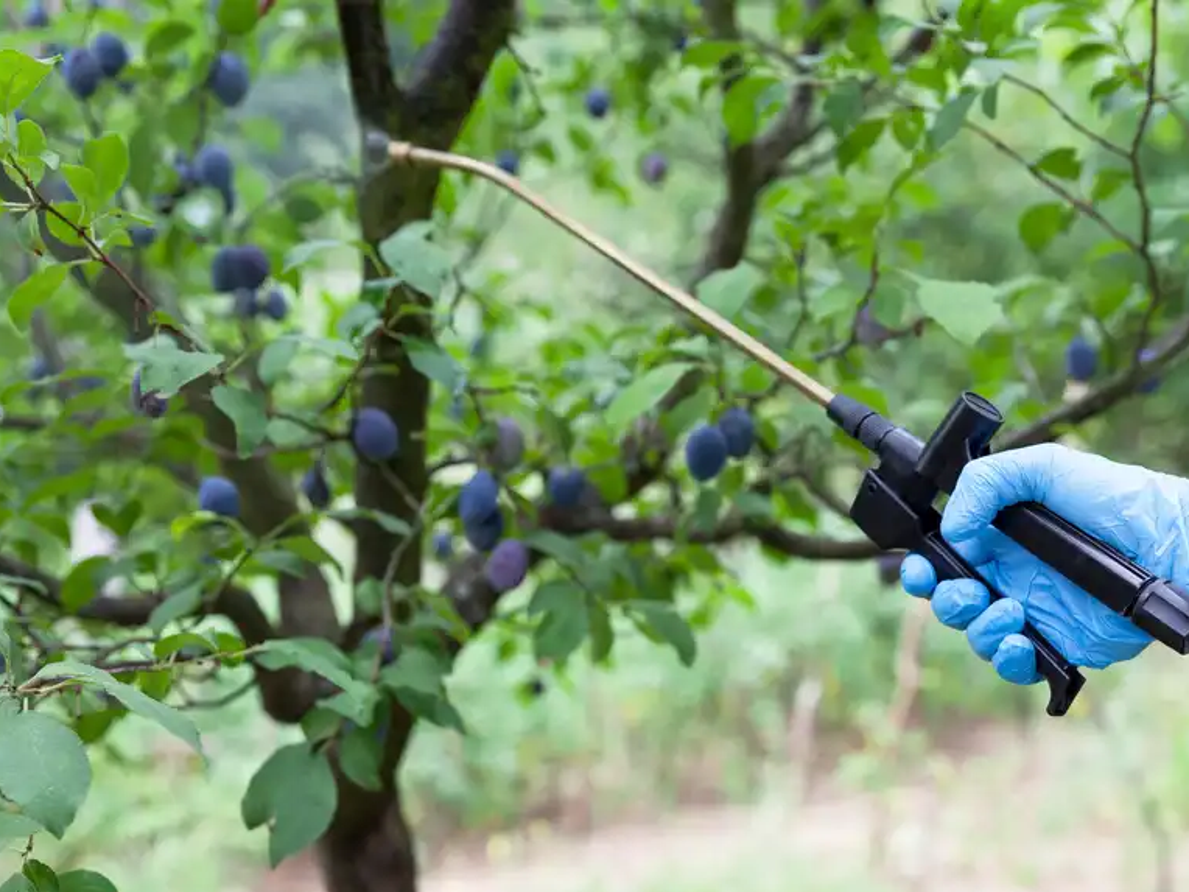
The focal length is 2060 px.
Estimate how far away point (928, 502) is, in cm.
91.5
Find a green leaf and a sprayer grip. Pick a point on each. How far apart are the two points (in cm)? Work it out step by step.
Green leaf: pixel (126, 698), depth ≈ 76.9 cm
Sprayer grip: pixel (1043, 648), depth ≈ 90.9 cm
Gap in the image plane ≈ 36.8 cm
Depth gap = 90.9 − 76.9 = 14.0 cm
Distance = √(gap in the image plane² + depth gap²) = √(36.8² + 14.0²) = 39.4 cm
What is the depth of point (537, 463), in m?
1.27
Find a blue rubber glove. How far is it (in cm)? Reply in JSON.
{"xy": [1038, 587], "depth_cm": 103.8}
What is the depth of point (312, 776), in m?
1.02
